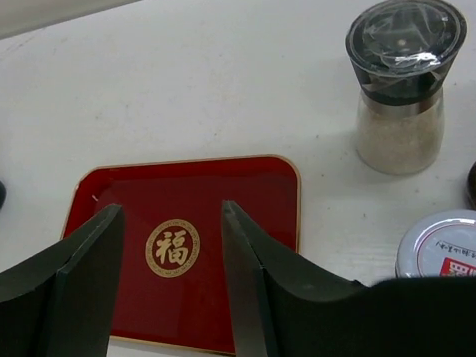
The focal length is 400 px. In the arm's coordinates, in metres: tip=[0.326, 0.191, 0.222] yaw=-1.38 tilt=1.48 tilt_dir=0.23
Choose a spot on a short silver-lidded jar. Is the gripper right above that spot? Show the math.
Short silver-lidded jar: at (452, 245)
Where the gripper would land: (287, 319)
Gap right in the image ≈ 0.105 m
Gap up in the image ≈ 0.006 m
Image right, in the arm's axes = (cos(yaw), sin(yaw)) = (cos(-1.38), sin(-1.38)) = (0.190, -0.982)
Image up, in the arm's axes = (-sin(yaw), cos(yaw)) = (0.982, 0.190)
Move = gap right × image right + gap up × image up = 0.105 × (0.190, -0.982) + 0.006 × (0.982, 0.190) = (0.026, -0.102) m
New position = tip + move = (0.326, 0.191) + (0.026, -0.102) = (0.352, 0.089) m
Length of the move = √(0.026² + (-0.102)²) = 0.105 m
Lined up (within 0.02 m)? 0.105 ≥ 0.02, so no
